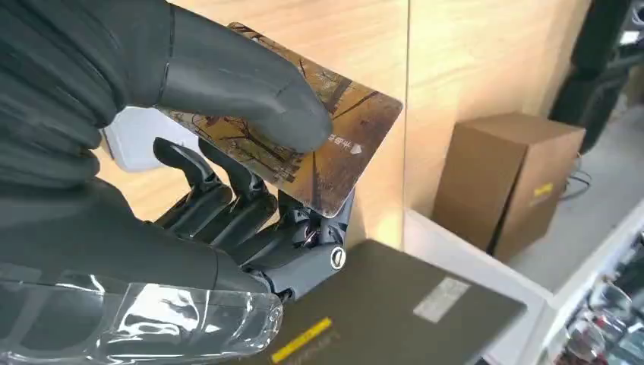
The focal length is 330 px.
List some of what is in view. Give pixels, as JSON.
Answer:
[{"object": "brown card", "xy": [326, 144]}]

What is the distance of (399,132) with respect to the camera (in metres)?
0.464
